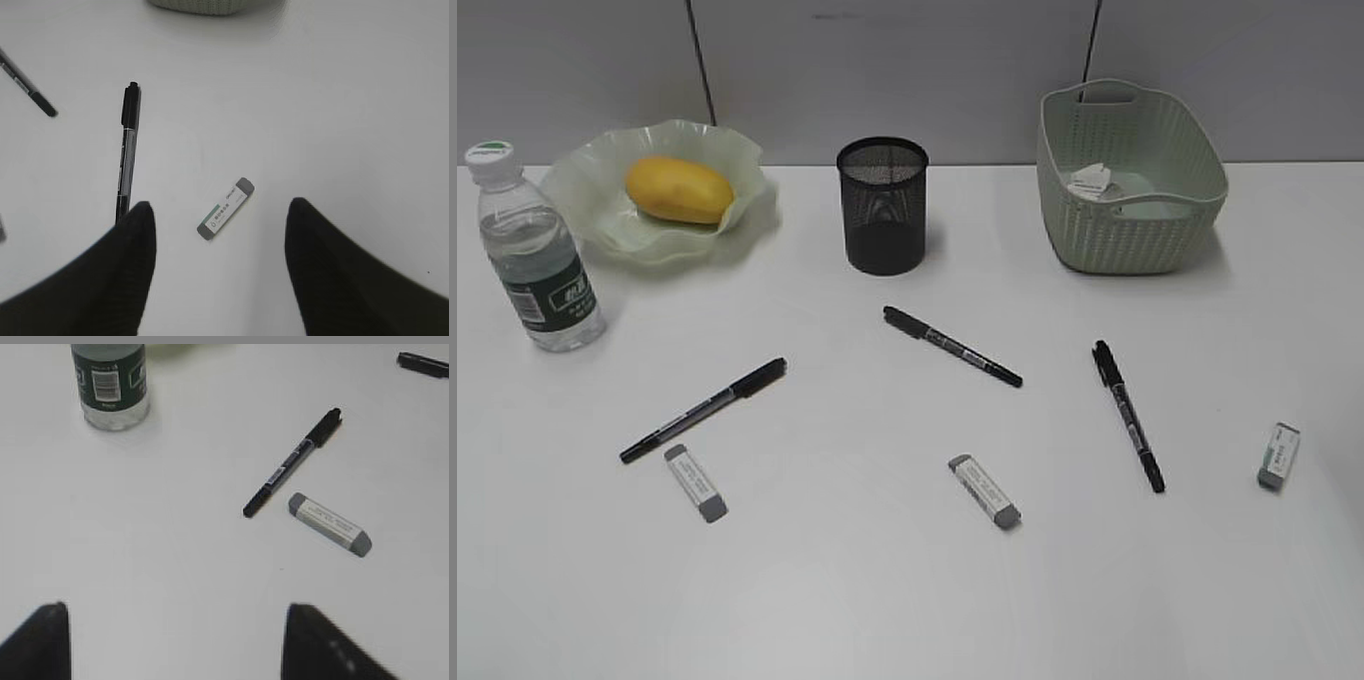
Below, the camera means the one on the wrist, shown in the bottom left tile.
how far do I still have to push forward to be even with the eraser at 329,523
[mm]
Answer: 276 mm.
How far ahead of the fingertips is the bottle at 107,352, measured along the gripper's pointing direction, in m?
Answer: 0.337 m.
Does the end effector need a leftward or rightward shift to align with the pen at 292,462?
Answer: Right.
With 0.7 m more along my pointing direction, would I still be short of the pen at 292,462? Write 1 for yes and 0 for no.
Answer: 0
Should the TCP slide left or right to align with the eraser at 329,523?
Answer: Right.
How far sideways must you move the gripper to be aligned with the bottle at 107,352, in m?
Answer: Left 0.046 m.
